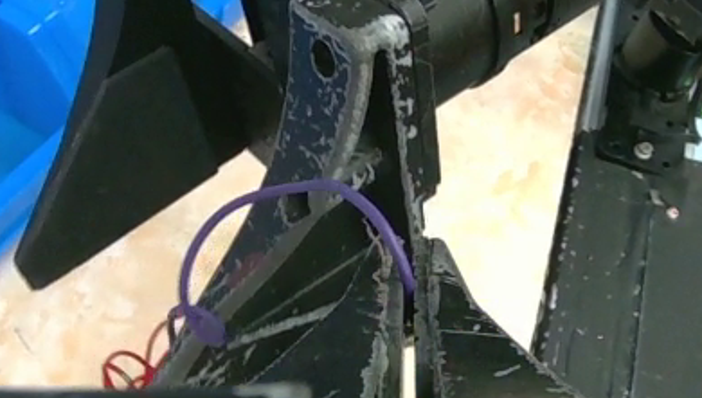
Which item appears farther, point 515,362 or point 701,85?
point 701,85

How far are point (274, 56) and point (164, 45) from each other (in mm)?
43

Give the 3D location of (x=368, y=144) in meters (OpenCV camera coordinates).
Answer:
(0.004, -0.012, 0.165)

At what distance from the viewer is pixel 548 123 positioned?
0.588 meters

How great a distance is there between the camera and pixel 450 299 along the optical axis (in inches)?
4.27

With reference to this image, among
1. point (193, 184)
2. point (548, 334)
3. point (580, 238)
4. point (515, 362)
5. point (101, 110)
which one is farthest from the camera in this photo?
point (580, 238)

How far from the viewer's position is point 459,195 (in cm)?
54.6

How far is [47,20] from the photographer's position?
1.389 feet

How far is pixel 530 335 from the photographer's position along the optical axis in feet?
1.659

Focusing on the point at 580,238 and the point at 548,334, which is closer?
the point at 548,334

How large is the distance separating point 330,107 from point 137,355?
1.135ft

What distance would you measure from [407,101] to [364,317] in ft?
0.211

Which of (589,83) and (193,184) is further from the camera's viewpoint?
(589,83)

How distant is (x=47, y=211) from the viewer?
0.757 ft

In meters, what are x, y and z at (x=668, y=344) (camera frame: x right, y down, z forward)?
(0.213, 0.097, 0.511)

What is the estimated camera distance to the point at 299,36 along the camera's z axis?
0.502ft

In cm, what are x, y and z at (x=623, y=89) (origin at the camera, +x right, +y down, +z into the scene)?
(21.4, -8.6, 59.2)

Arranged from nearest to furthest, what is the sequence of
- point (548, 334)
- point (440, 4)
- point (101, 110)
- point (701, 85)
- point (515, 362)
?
point (515, 362)
point (440, 4)
point (101, 110)
point (548, 334)
point (701, 85)

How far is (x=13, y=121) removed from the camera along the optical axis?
1.678 ft

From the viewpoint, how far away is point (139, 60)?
225mm

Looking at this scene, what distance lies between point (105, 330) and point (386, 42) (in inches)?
14.55

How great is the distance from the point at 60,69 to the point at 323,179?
32.2cm
